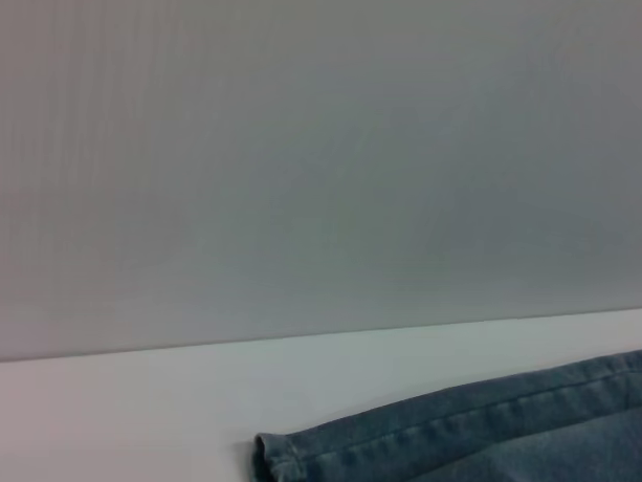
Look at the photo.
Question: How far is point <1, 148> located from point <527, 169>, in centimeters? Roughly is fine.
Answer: The distance is about 26 cm.

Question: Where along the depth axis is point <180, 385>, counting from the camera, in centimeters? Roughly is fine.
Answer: Somewhere near 33 cm.

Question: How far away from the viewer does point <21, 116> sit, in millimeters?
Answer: I'd say 235 mm.

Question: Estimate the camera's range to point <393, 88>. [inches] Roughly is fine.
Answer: The depth is 11 in.

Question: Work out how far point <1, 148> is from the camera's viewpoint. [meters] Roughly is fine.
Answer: It's roughly 0.24 m from the lens.

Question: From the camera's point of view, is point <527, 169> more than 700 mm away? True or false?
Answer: false

